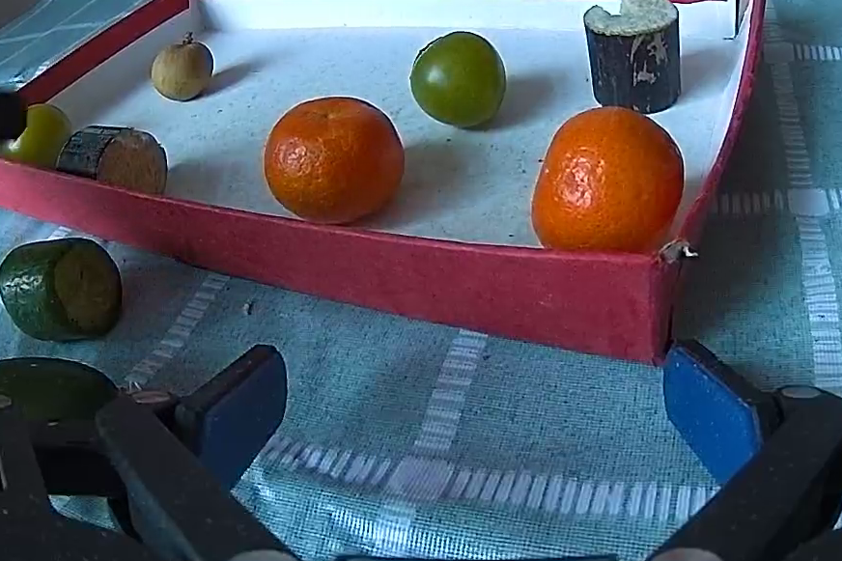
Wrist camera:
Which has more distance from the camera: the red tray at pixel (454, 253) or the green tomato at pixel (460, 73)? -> the green tomato
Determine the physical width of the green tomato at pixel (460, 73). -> roughly 1.3 in
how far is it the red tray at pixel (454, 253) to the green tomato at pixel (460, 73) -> roughly 4.2 in
